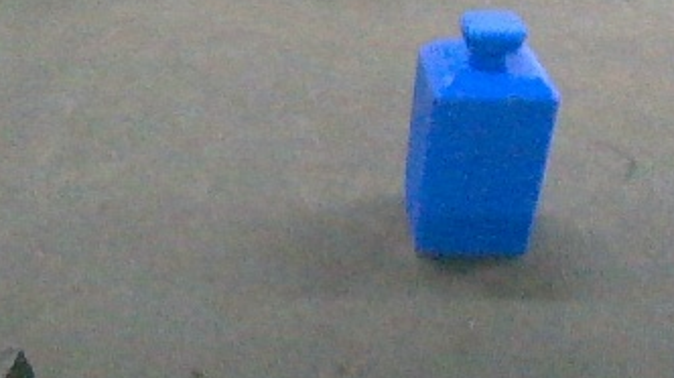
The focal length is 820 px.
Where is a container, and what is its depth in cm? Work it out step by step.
Position in the image: (486, 104)
Edges: (468, 256), (496, 12)
Apparent span = sqrt((496 - 468)^2 + (256 - 12)^2) = 246 px
True span ≈ 9.5 cm
Distance = focal length * true span / apparent span = 820 * 9.5 / 246 = 31.7 cm
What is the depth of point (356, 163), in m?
0.393
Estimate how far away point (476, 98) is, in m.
0.291
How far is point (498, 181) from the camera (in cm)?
31.0
